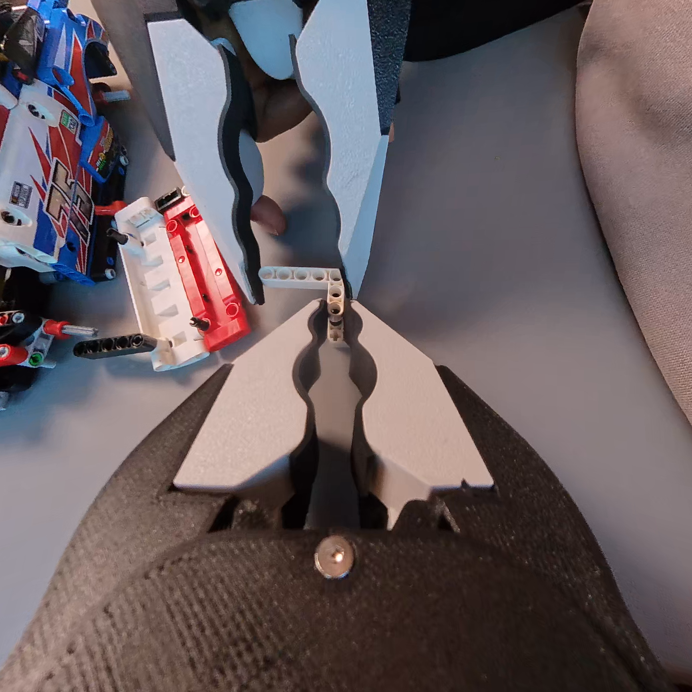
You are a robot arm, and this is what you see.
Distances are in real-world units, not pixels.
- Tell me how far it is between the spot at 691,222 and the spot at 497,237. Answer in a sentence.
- The spot at 691,222 and the spot at 497,237 are 0.074m apart.
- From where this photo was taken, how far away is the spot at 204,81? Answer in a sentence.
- The depth of the spot at 204,81 is 0.106m.
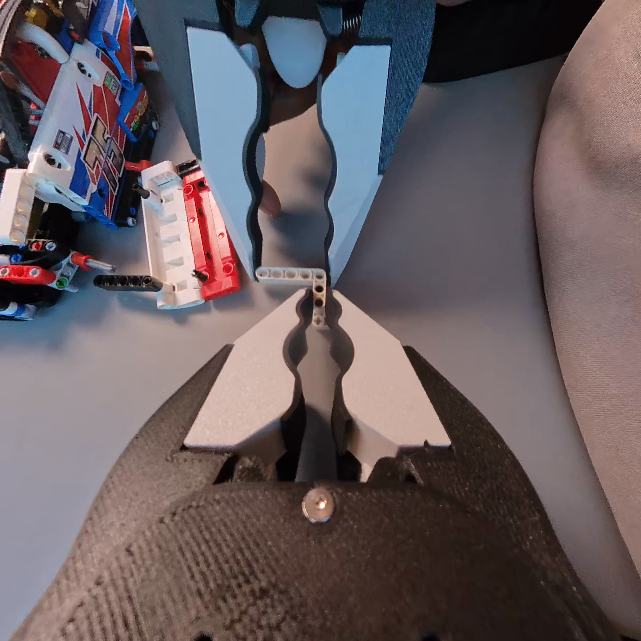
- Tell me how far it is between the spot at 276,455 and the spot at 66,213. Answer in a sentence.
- The spot at 276,455 and the spot at 66,213 are 0.202m apart.
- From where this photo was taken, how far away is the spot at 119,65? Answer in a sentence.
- The depth of the spot at 119,65 is 0.166m.
